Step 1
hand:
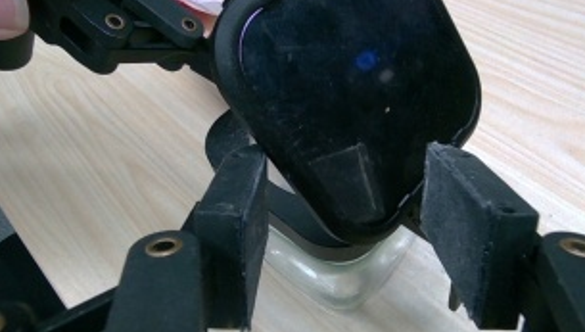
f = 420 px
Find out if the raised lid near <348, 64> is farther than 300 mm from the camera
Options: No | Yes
No

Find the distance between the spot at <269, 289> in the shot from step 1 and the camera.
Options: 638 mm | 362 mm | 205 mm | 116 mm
205 mm

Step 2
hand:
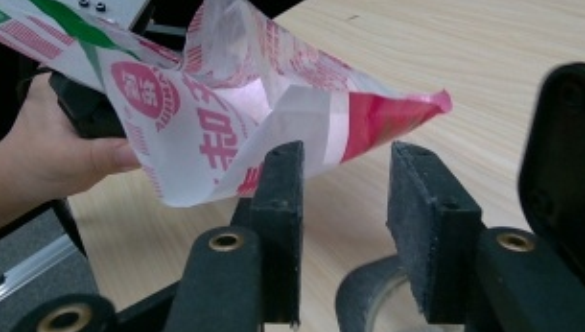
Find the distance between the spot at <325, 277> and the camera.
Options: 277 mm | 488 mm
277 mm

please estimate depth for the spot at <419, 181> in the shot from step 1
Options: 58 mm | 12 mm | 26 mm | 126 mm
126 mm

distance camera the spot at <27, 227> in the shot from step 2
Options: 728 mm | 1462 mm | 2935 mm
1462 mm

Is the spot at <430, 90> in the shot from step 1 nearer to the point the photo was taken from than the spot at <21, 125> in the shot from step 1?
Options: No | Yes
Yes

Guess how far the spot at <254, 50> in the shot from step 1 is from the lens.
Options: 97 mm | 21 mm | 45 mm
97 mm

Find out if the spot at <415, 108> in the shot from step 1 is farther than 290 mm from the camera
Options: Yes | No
No

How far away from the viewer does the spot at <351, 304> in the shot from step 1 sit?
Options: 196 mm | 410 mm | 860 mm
196 mm

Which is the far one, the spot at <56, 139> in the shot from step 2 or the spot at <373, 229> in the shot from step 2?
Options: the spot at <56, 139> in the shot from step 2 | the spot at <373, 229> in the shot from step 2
the spot at <373, 229> in the shot from step 2

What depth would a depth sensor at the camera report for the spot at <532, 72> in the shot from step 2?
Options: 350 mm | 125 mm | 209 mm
350 mm

